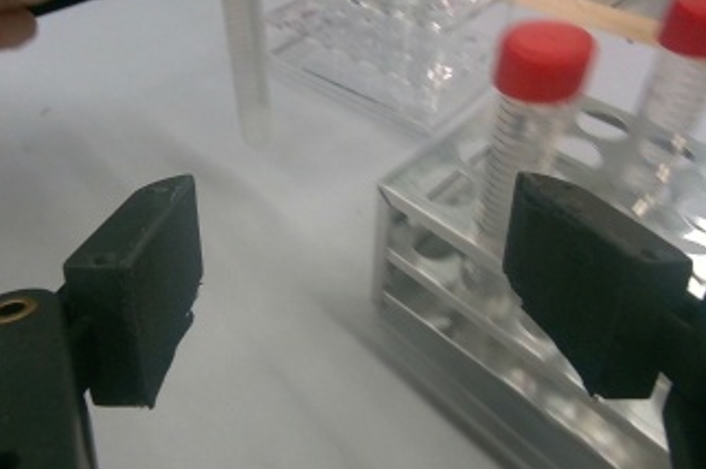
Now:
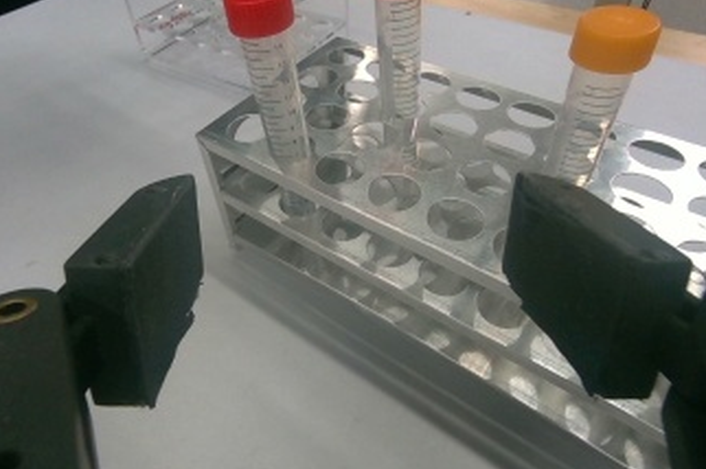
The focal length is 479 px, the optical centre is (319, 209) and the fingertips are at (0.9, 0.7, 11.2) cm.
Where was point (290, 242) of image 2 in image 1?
[452, 312]
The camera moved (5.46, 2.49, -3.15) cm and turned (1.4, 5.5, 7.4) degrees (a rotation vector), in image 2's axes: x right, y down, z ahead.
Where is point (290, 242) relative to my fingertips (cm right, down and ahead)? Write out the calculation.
Match in image 1: (452, 312)
Lens distortion: small
Without the rotation = (452, 312) rotated by (-1.4, -5.5, -7.4) degrees = (417, 307)
Shift in x = 417 - 290 = 127 px
Pixels from centre = 417 - 319 = 98 px
Depth = (focal length · move right - pixels from centre · move ahead) / shift = (479 · 5.46 - 98 · (-3.15)) / 127 = (2615.34 - (-308.7)) / 127 = 2924.04 / 127 = 23.0 cm
Right of the camera = (x - centre x) · depth / focal length = (290 - 319) · 23.0 / 479 = -1.4 cm
Down from the camera = (y - centre y) · depth / focal length = (242 - 209) · 23.0 / 479 = 1.6 cm
Offset = (right, down, depth) - fingertips = (-1.4, 1.6, 23.0) - (0.9, 0.7, 11.2) = (-2.3, 0.9, 11.8) cm
If I closed now, would that point be between the fingertips? no
